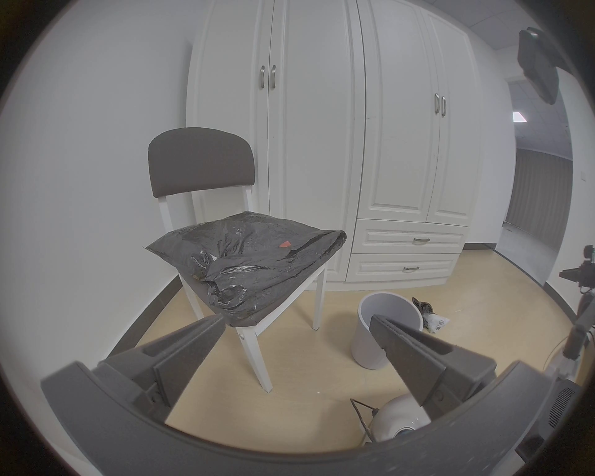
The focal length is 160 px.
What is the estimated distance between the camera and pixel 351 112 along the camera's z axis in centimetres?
52.6

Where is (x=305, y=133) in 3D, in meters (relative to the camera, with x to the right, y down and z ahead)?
(0.036, -0.424, 0.574)

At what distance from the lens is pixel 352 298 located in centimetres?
84.8

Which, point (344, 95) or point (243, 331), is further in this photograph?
point (344, 95)

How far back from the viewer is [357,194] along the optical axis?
2.183ft

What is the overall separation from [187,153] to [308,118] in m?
0.47

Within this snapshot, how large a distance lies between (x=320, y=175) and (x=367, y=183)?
21.2cm

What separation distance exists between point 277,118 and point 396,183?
0.58 meters

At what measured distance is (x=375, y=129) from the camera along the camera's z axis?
0.55m

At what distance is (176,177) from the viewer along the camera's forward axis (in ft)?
1.24

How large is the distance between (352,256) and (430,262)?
528 mm

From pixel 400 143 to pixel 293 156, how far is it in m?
0.47

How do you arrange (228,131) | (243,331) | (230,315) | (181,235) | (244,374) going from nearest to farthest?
(230,315) → (243,331) → (181,235) → (244,374) → (228,131)

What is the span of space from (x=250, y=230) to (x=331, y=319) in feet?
1.96

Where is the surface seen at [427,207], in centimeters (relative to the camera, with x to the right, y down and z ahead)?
(66.4, -15.9, 66.4)

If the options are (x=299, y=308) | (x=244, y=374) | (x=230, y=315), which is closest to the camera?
(x=230, y=315)

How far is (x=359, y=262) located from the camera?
0.81 meters

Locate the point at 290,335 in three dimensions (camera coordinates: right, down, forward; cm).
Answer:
(-2.4, 42.5, 63.8)

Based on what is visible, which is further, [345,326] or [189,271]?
[345,326]

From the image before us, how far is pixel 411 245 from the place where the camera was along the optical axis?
752 mm

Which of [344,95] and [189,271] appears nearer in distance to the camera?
[189,271]

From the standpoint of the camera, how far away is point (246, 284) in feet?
0.71

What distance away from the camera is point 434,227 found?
701mm
